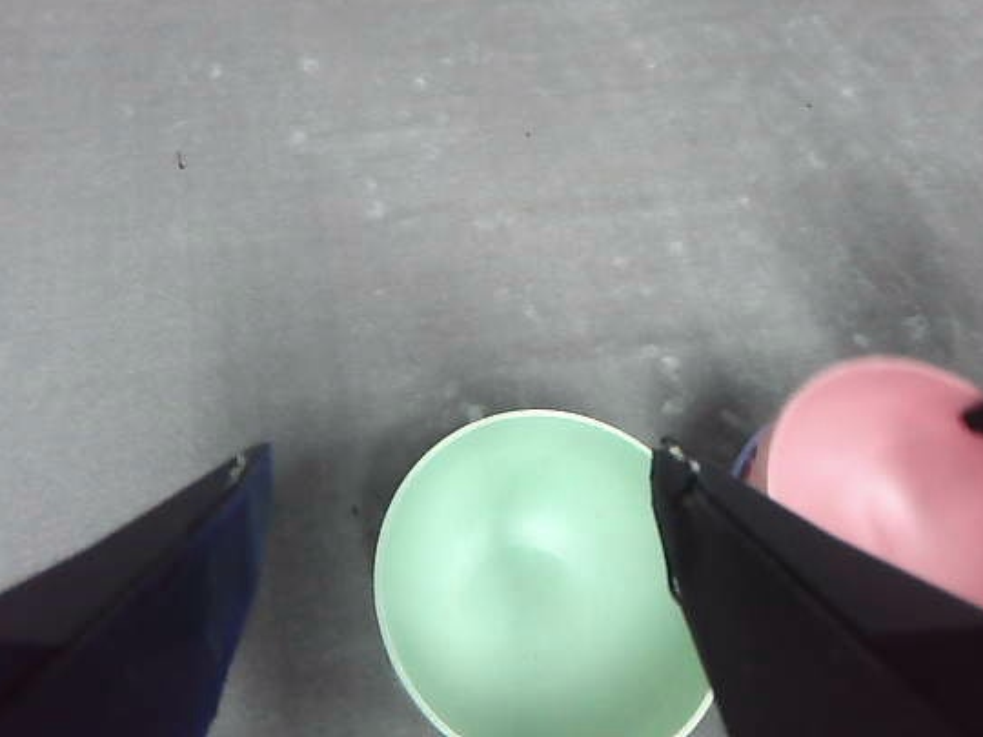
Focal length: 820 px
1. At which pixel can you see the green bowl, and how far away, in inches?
(530, 575), 16 inches
